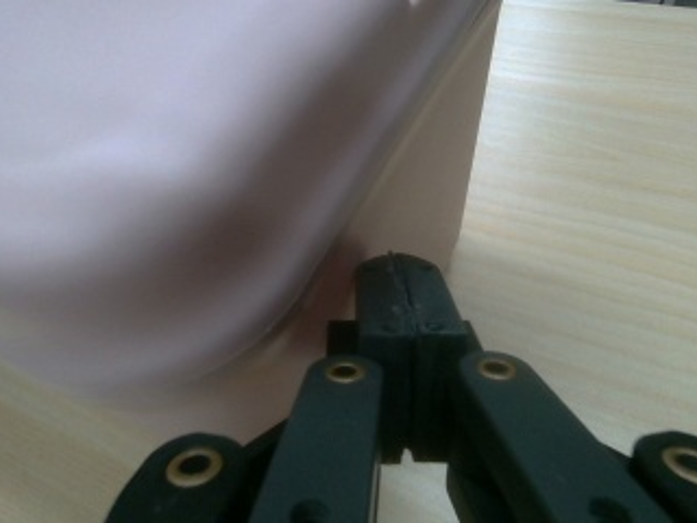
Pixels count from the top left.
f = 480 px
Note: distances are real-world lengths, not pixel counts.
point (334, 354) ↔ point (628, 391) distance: 14.8 centimetres
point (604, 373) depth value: 18.3 centimetres
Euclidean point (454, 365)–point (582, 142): 23.1 centimetres
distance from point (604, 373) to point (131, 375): 17.2 centimetres
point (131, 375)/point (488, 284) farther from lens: Point (488, 284)
